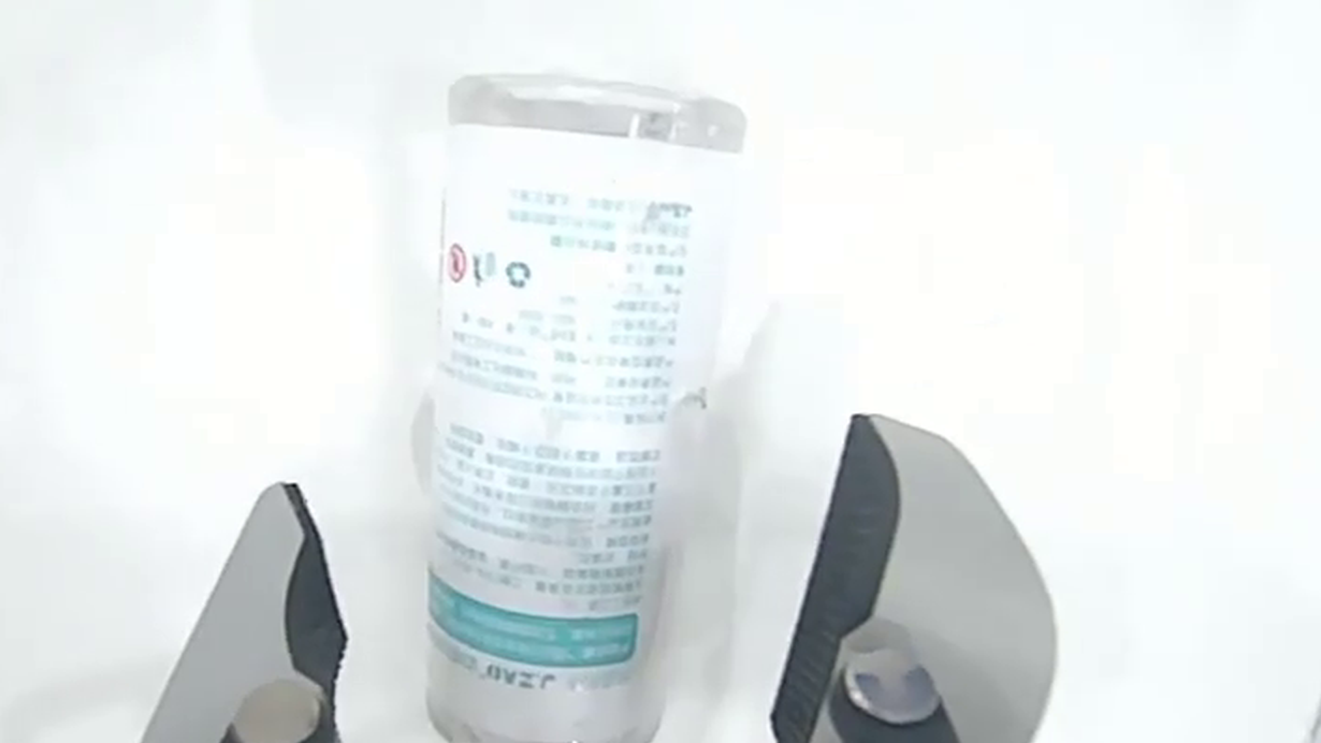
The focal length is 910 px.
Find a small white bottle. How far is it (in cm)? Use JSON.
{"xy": [588, 199], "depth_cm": 10.8}
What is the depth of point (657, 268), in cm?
11.2
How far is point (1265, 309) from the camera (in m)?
0.143
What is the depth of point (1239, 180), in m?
0.137
